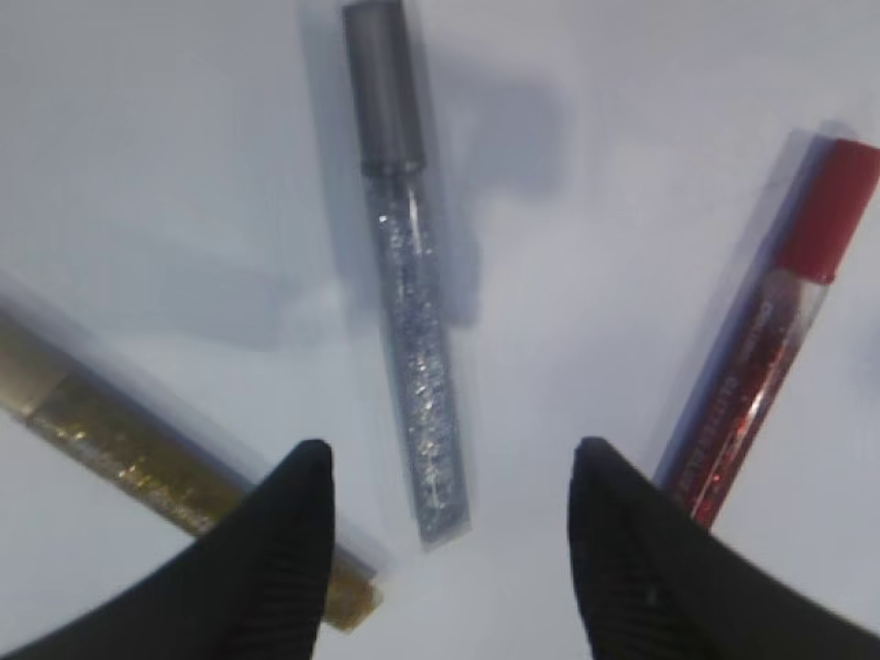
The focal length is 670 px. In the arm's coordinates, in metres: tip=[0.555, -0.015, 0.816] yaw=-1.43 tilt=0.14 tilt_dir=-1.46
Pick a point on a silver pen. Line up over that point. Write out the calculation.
Silver pen: pixel (413, 316)
Where the gripper would land: (425, 376)
Offset right in the image ≈ -0.003 m
Offset up in the image ≈ 0.015 m
Image right, in the arm's axes = (cos(yaw), sin(yaw)) = (cos(-1.43), sin(-1.43)) = (0.140, -0.990)
Image up, in the arm's axes = (-sin(yaw), cos(yaw)) = (0.990, 0.140)
Move = offset right × image right + offset up × image up = -0.003 × (0.140, -0.990) + 0.015 × (0.990, 0.140) = (0.014, 0.005) m
Target = tip + move = (0.555, -0.015) + (0.014, 0.005) = (0.569, -0.010) m
Distance to move = √(0.014² + 0.005²) = 0.015 m
Lined up before moving (within 0.02 m)? 0.015 < 0.02, so yes
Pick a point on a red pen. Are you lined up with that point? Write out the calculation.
Red pen: pixel (770, 343)
Where the gripper would land: (425, 376)
Offset right in the image ≈ 0.087 m
Offset up in the image ≈ 0.004 m
Image right, in the arm's axes = (cos(yaw), sin(yaw)) = (cos(-1.43), sin(-1.43)) = (0.140, -0.990)
Image up, in the arm's axes = (-sin(yaw), cos(yaw)) = (0.990, 0.140)
Move = offset right × image right + offset up × image up = 0.087 × (0.140, -0.990) + 0.004 × (0.990, 0.140) = (0.016, -0.086) m
Target = tip + move = (0.555, -0.015) + (0.016, -0.086) = (0.571, -0.101) m
Distance to move = √(0.016² + (-0.086)²) = 0.087 m
Lined up (within 0.02 m)? 0.087 ≥ 0.02, so no
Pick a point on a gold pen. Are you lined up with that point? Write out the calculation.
Gold pen: pixel (124, 439)
Where the gripper would land: (425, 376)
Offset right in the image ≈ -0.067 m
Offset up in the image ≈ -0.008 m
Image right, in the arm's axes = (cos(yaw), sin(yaw)) = (cos(-1.43), sin(-1.43)) = (0.140, -0.990)
Image up, in the arm's axes = (-sin(yaw), cos(yaw)) = (0.990, 0.140)
Move = offset right × image right + offset up × image up = -0.067 × (0.140, -0.990) + (-0.008) × (0.990, 0.140) = (-0.017, 0.065) m
Target = tip + move = (0.555, -0.015) + (-0.017, 0.065) = (0.538, 0.050) m
Distance to move = √((-0.017)² + 0.065²) = 0.067 m
Lined up (within 0.02 m)? 0.067 ≥ 0.02, so no
